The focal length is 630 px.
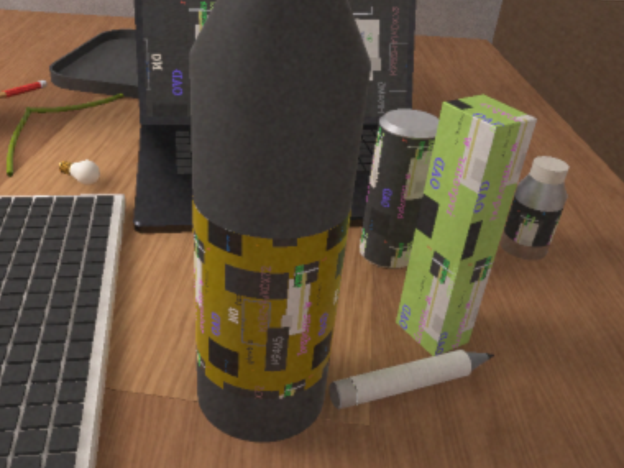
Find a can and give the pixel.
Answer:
(396,186)

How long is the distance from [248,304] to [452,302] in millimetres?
178

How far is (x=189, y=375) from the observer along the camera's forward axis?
0.437m

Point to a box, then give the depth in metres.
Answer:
(462, 219), 0.418 metres

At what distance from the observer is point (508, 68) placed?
1118 mm

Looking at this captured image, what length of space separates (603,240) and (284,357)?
0.428m

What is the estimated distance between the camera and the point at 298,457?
0.388 metres

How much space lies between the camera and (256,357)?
1.163 ft

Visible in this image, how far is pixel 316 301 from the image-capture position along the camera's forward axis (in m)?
0.345

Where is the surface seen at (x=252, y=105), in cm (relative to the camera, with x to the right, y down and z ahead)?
(-2.6, -5.6, 27.6)

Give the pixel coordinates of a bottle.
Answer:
[275,165]

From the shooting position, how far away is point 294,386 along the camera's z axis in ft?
1.228

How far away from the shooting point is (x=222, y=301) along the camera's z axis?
341 mm

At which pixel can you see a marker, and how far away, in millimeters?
(404, 378), 432 millimeters

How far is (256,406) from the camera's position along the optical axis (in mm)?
376

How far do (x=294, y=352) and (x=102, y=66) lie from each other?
2.453ft

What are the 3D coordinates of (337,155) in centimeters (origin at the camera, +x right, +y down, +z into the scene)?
(1.2, -3.7, 30.1)
